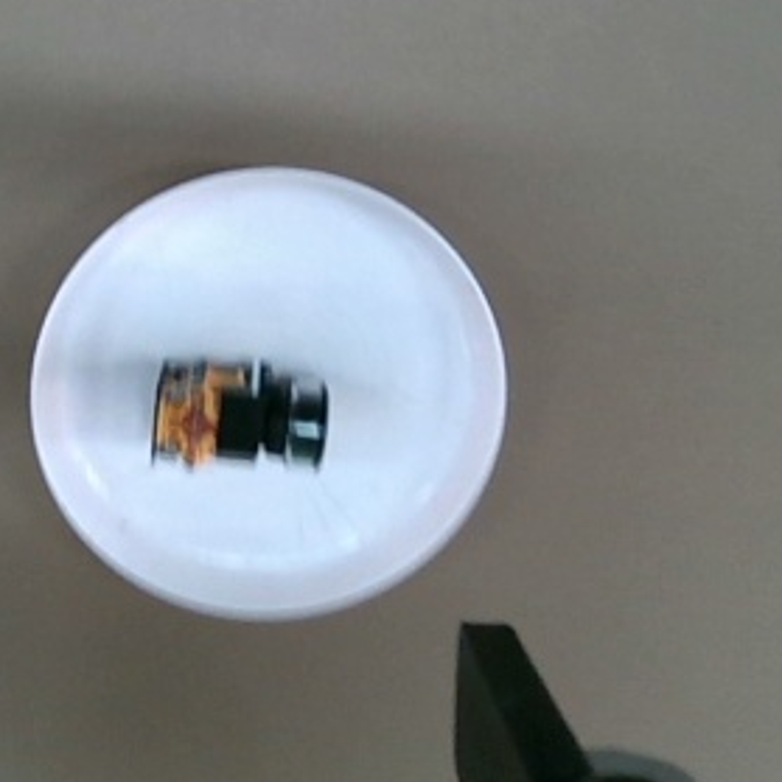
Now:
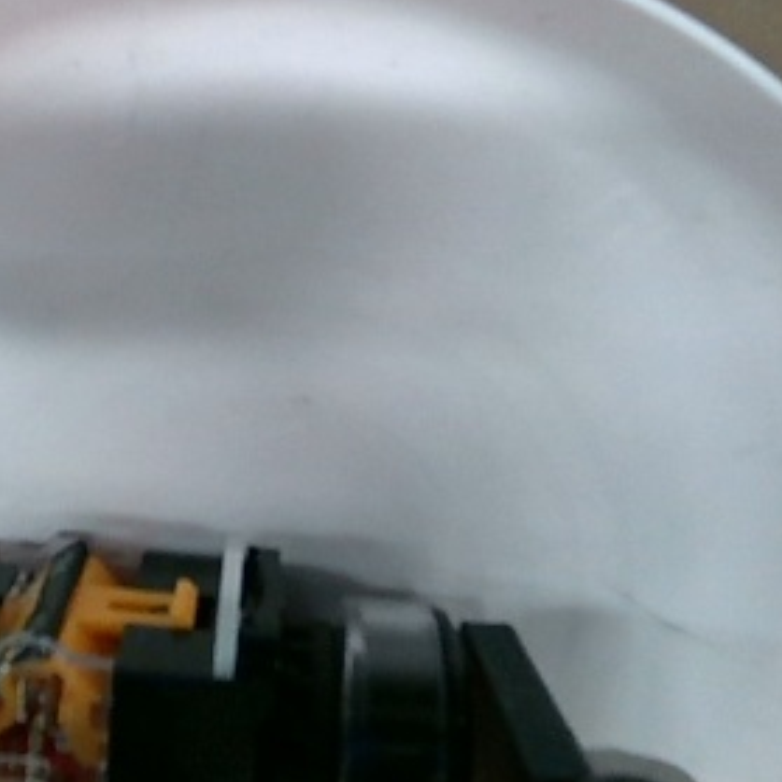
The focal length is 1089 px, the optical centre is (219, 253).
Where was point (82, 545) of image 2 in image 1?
[203, 361]
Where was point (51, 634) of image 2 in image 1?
[200, 384]
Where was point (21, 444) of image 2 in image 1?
[184, 326]
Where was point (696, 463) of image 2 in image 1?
[413, 336]
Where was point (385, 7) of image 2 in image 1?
[306, 189]
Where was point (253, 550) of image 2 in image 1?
[262, 362]
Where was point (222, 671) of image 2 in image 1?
[254, 395]
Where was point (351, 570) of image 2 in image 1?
[296, 372]
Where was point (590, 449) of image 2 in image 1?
[377, 330]
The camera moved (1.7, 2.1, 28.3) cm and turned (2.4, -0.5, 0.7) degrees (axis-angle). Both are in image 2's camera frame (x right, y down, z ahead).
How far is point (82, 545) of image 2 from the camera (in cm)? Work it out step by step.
Same point in image 1: (203, 361)
Lens distortion: small
With the camera's turn undone = (203, 361) rotated by (-2.4, 0.5, -0.7) degrees = (214, 407)
Shift in y = 407 - 545 = -138 px
Pixels from centre = 407 - 253 = 154 px
Depth = (focal length * move down - pixels from centre * move ahead) / shift = (1089 * 2.1 - 154 * 28.3) / (-138) = (2286.9 - 4358.2) / (-138) = -2071.3 / (-138) = 15.0 cm
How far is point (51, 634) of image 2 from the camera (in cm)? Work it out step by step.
Same point in image 1: (200, 384)
Lens distortion: small
With the camera's turn undone = (200, 384) rotated by (-2.4, 0.5, -0.7) degrees = (211, 431)
Shift in y = 431 - 634 = -203 px
Pixels from centre = 431 - 253 = 178 px
Depth = (focal length * move down - pixels from centre * move ahead) / shift = (1089 * 2.1 - 178 * 28.3) / (-203) = (2286.9 - 5037.4) / (-203) = -2750.5 / (-203) = 13.5 cm
